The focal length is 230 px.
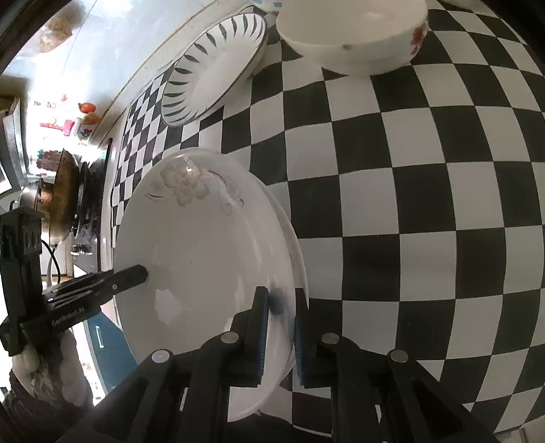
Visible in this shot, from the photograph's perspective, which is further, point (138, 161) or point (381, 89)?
point (138, 161)

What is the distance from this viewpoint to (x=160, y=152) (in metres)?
0.29

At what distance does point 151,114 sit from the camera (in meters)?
0.34

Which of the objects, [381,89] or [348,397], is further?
[381,89]

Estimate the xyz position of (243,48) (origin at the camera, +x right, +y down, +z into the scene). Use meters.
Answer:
(-0.038, -0.221, 0.225)

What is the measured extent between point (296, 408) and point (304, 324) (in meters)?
0.14

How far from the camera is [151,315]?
17.3 centimetres

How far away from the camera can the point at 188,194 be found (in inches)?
5.88

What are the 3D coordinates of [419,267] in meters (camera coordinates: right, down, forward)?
(0.091, 0.027, 0.117)

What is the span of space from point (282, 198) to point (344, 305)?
0.09 meters

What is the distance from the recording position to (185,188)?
5.84 inches

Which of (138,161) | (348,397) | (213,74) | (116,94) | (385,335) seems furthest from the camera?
(116,94)

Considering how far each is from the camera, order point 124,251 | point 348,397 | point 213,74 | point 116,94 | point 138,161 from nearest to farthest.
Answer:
point 348,397
point 124,251
point 213,74
point 138,161
point 116,94

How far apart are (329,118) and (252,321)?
0.492 feet

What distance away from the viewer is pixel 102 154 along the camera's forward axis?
1.676 ft

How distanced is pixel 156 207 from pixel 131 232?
1.60 inches

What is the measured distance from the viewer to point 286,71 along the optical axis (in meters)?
0.18

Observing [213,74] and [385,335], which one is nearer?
[385,335]

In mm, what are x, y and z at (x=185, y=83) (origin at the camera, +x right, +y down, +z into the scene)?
(-126, -200, 267)

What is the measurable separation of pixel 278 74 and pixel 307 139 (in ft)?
0.28

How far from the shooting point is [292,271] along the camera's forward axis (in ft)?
0.30

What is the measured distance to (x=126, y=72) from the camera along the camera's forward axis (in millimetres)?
349

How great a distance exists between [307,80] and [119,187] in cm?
40.7
